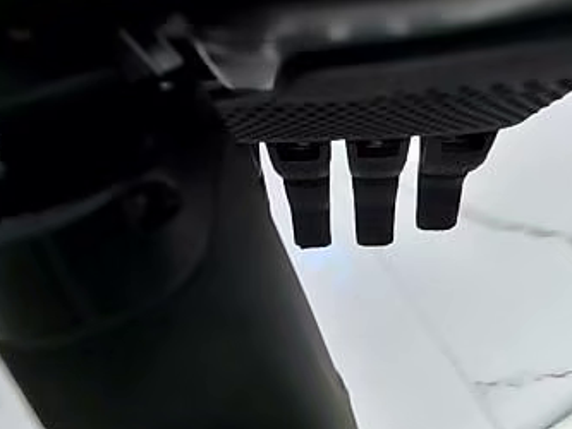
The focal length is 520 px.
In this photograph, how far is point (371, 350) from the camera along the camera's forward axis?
1.598ft

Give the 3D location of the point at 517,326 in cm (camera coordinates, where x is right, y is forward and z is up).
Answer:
(21.1, 44.7, -10.2)

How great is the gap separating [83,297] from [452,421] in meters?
0.469

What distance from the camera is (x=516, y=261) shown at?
1.510 feet

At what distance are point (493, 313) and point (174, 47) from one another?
1.519ft

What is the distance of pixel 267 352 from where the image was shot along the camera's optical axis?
59mm

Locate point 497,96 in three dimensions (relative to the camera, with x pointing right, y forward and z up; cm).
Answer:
(2.6, 6.4, 1.4)

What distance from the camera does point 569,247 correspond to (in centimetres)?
44.8

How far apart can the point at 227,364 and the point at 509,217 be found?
18.33 inches

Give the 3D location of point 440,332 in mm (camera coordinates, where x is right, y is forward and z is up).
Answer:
(145, 469, -111)

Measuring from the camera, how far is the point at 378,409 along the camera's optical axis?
18.62 inches

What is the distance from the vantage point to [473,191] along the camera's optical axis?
0.486 metres

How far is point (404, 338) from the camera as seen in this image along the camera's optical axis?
47.9cm

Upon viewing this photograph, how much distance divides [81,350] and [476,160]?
0.099 meters

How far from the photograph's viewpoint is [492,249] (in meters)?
0.469

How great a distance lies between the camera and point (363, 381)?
484mm

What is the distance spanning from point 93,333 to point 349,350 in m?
0.465

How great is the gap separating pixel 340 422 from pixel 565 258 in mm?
451
